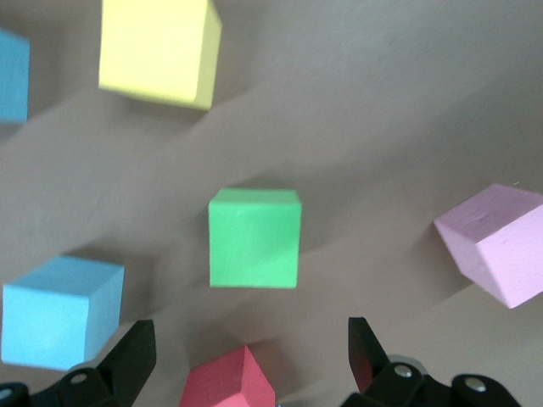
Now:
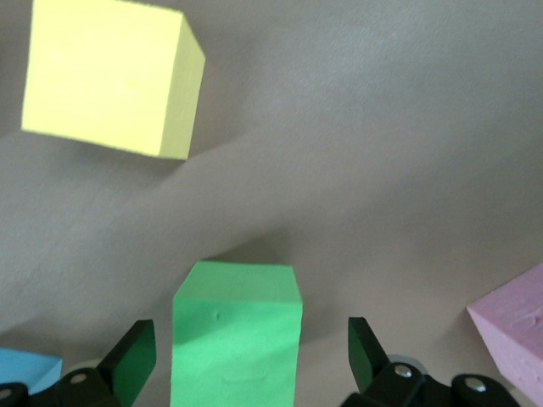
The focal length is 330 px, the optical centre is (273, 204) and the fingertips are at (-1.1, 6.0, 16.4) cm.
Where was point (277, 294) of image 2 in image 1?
[282, 200]
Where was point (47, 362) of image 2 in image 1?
[113, 269]
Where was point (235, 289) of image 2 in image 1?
[252, 199]
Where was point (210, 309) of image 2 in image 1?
[235, 210]
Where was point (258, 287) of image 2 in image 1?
[269, 198]
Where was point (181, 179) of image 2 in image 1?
[206, 125]
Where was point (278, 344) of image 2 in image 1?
[284, 234]
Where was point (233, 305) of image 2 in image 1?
[251, 207]
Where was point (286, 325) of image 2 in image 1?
[289, 220]
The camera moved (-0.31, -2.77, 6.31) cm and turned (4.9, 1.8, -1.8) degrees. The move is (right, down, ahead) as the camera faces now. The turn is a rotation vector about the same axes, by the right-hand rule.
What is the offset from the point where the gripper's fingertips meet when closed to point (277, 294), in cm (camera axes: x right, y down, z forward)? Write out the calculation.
In image 1: (282, 200)
Lens distortion: small
Without the rotation = (282, 200) rotated by (-4.9, -1.8, 1.8) degrees = (271, 228)
Parallax in y = 228 − 294 = -66 px
Pixels from centre = 228 − 204 = 24 px
Depth = (focal length × move down − pixels from centre × move ahead) ÷ parallax = (330 × (-2.77) − 24 × 6.31) ÷ (-66) = (-914.1 − 151.44) ÷ (-66) = -1065.54 ÷ (-66) = 16.1 cm
Right of the camera = (x − centre x) × depth ÷ focal length = (277 − 273) × 16.1 ÷ 330 = 0.2 cm
Down from the camera = (y − centre y) × depth ÷ focal length = (294 − 204) × 16.1 ÷ 330 = 4.4 cm
Offset = (right, down, depth) − fingertips = (0.2, 4.4, 16.1) − (-1.1, 6.0, 16.4) = (1.3, -1.6, -0.3) cm
Between the fingers? maybe
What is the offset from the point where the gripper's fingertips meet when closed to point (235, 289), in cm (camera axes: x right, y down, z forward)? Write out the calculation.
In image 1: (252, 199)
Lens distortion: small
Without the rotation = (252, 199) rotated by (-4.9, -1.8, 1.8) degrees = (241, 226)
Parallax in y = 226 − 289 = -63 px
Pixels from centre = 226 − 204 = 22 px
Depth = (focal length × move down − pixels from centre × move ahead) ÷ parallax = (330 × (-2.77) − 22 × 6.31) ÷ (-63) = (-914.1 − 138.82) ÷ (-63) = -1052.92 ÷ (-63) = 16.7 cm
Right of the camera = (x − centre x) × depth ÷ focal length = (235 − 273) × 16.7 ÷ 330 = -1.9 cm
Down from the camera = (y − centre y) × depth ÷ focal length = (289 − 204) × 16.7 ÷ 330 = 4.3 cm
Offset = (right, down, depth) − fingertips = (-1.9, 4.3, 16.7) − (-1.1, 6.0, 16.4) = (-0.8, -1.7, 0.3) cm
Between the fingers? maybe
